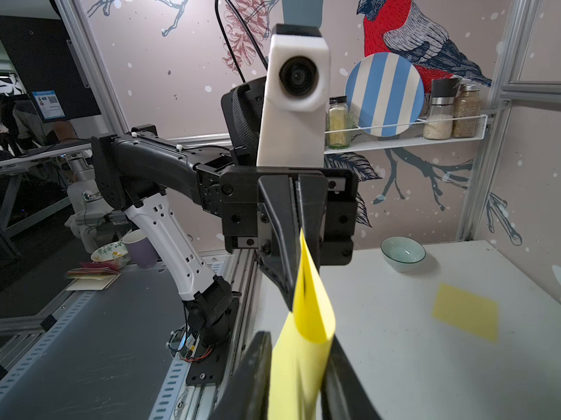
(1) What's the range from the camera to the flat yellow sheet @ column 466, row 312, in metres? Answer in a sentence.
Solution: The distance between the lens and the flat yellow sheet @ column 466, row 312 is 0.519m.
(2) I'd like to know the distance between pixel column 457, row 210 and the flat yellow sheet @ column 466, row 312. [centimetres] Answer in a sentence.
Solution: The distance from pixel column 457, row 210 to the flat yellow sheet @ column 466, row 312 is 36.0cm.
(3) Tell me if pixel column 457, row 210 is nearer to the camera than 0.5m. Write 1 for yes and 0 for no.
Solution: 0
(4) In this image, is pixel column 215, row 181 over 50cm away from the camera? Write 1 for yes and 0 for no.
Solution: 0
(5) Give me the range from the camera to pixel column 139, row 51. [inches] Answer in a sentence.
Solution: In this image, the depth of pixel column 139, row 51 is roughly 23.5in.
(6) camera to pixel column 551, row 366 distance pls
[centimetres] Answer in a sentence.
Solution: The distance between the lens and pixel column 551, row 366 is 40.6cm.
